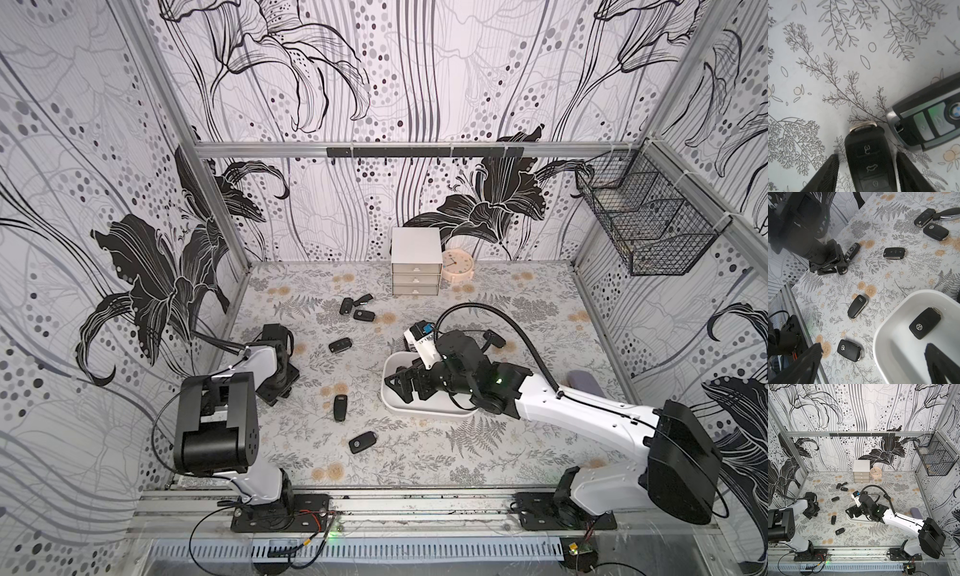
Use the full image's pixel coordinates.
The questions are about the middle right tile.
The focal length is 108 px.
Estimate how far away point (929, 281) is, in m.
0.267
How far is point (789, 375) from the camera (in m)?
0.062
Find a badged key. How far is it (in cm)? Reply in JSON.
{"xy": [925, 323], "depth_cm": 21.8}
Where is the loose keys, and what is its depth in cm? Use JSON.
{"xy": [894, 253], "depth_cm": 32.2}
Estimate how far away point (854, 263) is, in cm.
39.9
